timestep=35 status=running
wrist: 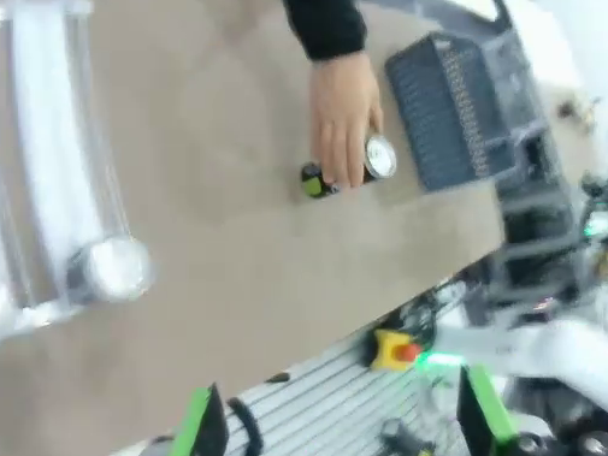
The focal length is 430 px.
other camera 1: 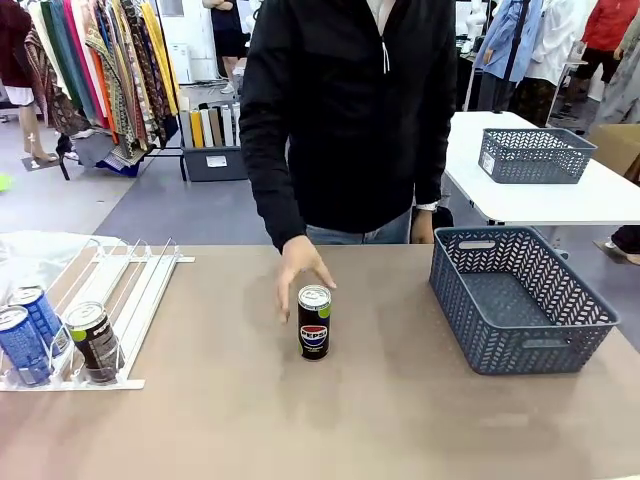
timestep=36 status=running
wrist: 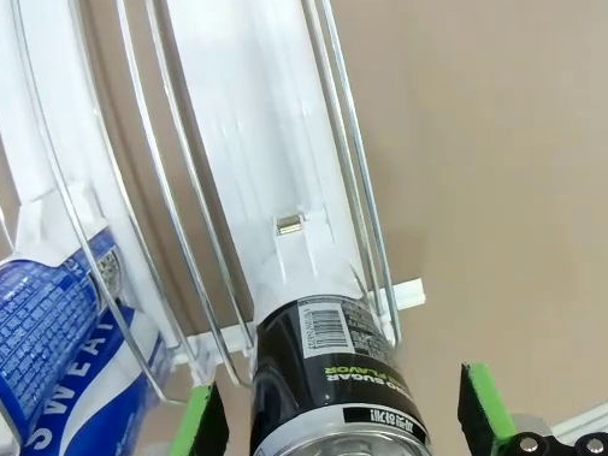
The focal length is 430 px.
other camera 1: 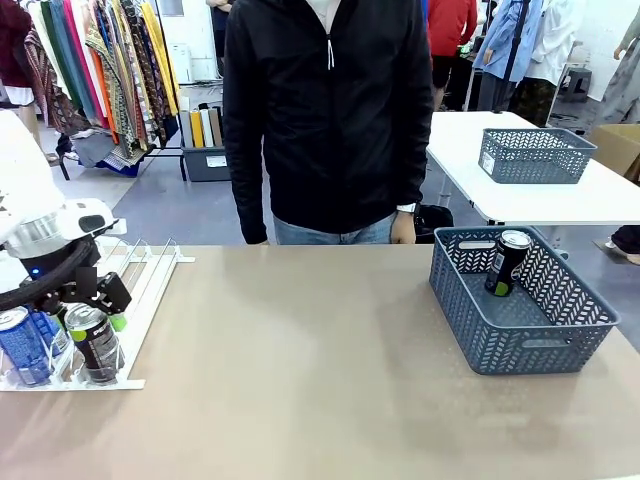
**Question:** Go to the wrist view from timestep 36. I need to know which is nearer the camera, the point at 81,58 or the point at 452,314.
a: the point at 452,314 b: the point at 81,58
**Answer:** b: the point at 81,58

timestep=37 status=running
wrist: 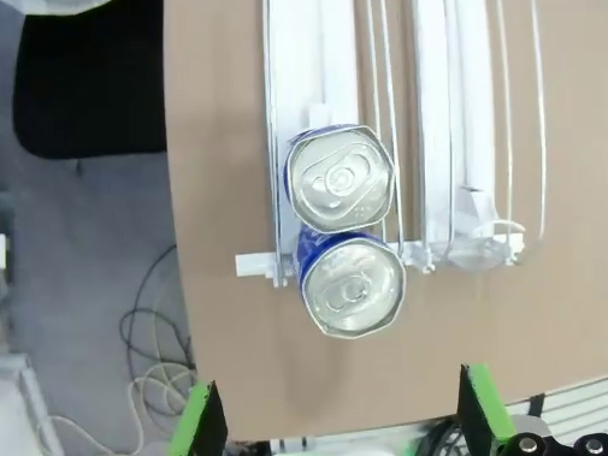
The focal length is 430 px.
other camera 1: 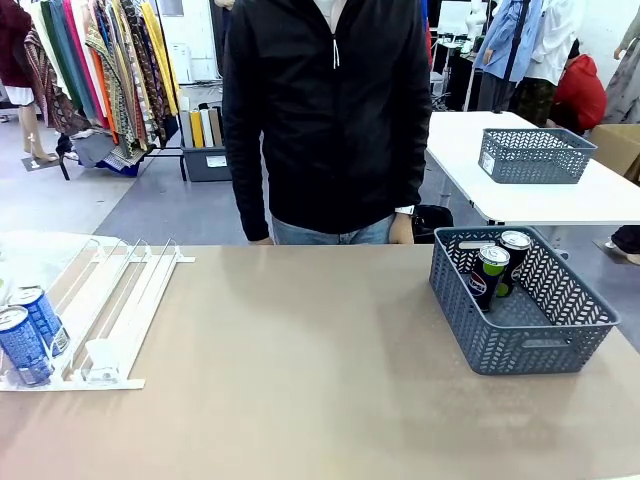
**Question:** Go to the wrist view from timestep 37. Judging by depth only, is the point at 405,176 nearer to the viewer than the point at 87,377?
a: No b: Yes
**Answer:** b: Yes

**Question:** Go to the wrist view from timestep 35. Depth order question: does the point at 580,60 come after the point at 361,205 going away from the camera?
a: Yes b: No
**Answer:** a: Yes

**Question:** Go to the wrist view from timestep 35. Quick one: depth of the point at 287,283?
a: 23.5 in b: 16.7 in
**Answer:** a: 23.5 in

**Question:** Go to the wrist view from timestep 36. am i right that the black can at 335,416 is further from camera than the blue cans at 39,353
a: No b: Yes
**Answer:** a: No

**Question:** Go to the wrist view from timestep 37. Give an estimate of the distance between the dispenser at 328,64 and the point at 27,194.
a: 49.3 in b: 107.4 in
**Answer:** a: 49.3 in

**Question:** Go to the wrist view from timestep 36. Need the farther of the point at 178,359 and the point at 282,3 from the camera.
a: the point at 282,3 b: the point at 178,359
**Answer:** b: the point at 178,359

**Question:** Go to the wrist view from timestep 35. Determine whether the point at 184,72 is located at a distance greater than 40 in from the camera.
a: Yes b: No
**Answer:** b: No

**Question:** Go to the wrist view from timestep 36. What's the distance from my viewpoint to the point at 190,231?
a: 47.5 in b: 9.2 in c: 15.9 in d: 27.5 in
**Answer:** b: 9.2 in

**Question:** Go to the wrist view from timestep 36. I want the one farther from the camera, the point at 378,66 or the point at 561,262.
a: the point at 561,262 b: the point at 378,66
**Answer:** a: the point at 561,262

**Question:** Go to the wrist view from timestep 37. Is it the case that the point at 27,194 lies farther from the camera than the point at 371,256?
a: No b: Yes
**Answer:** b: Yes

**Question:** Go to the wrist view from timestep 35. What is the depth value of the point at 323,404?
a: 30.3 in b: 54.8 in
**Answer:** a: 30.3 in

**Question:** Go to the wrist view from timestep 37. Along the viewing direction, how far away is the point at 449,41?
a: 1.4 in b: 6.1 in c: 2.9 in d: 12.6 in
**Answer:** d: 12.6 in

